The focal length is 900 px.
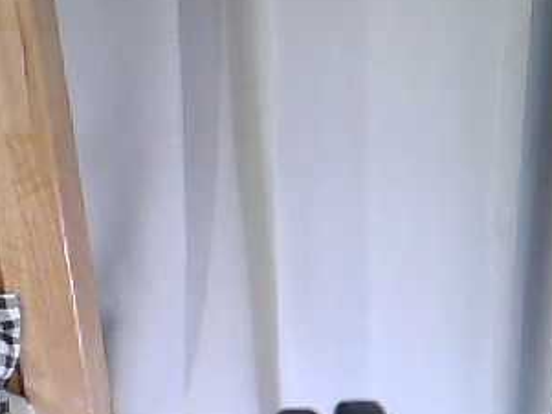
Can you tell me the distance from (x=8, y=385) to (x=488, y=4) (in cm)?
53.4

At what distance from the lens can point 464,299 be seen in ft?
2.839

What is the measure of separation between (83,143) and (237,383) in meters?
0.277

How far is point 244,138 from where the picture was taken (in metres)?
0.797

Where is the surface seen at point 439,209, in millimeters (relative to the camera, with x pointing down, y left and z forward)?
(3, -152, 838)

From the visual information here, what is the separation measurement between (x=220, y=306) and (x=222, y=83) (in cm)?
21.8

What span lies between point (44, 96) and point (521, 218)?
485mm

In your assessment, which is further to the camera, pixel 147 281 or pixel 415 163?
pixel 147 281

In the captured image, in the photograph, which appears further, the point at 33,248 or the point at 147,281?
the point at 147,281

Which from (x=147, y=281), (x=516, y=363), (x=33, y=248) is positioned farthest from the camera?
(x=516, y=363)

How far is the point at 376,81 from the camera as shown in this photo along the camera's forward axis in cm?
80.9

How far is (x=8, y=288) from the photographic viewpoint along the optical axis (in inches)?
30.74

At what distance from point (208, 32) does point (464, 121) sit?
0.243 m

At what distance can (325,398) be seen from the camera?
0.884 metres

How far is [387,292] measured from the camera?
87.3cm

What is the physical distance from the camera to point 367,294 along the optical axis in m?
0.875

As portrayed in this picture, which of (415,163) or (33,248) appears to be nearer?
(33,248)

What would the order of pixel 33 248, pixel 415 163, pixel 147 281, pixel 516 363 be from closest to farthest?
pixel 33 248, pixel 415 163, pixel 147 281, pixel 516 363

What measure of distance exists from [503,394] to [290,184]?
319 mm

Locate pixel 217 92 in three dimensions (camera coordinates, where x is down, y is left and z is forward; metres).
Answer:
(-0.103, 0.052, 0.832)

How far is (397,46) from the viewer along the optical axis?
79.5 cm

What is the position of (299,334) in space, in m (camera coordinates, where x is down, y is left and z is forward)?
(0.120, -0.023, 0.846)

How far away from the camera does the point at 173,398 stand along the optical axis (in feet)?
3.008
